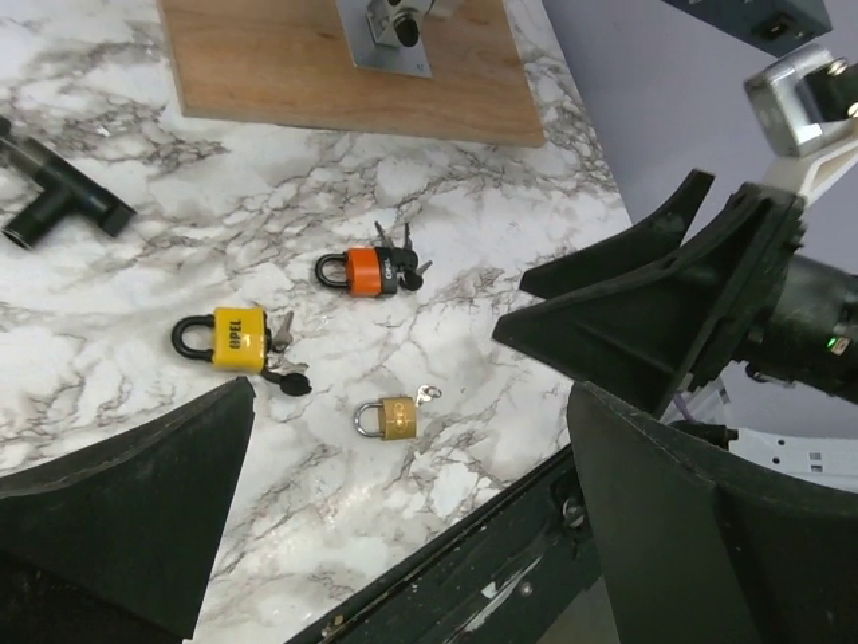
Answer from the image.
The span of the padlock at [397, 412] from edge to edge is 0.034 meters.
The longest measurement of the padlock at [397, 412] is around 0.054 meters.
